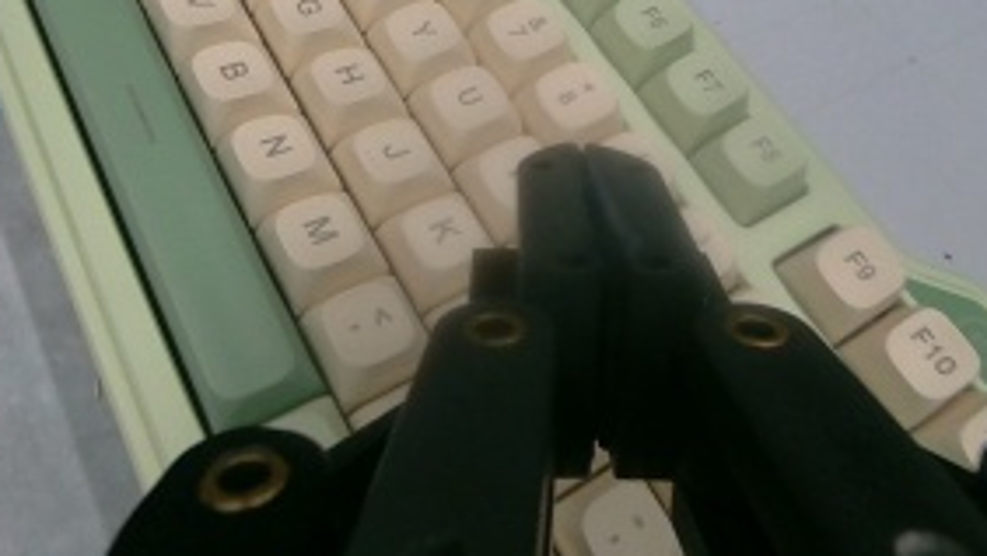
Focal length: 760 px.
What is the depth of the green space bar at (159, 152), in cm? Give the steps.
Real size ≈ 1.7 cm
Edge pixels: (106, 177), (198, 134)
Size in pixels = √((198 − 106)² + (177 − 134)²) = 102 px
Depth = focal length × real size / size in pixels = 760 × 1.7 / 102 = 12.7 cm
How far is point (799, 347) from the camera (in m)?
0.071
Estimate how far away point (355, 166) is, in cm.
13.8
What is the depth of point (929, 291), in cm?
15.0
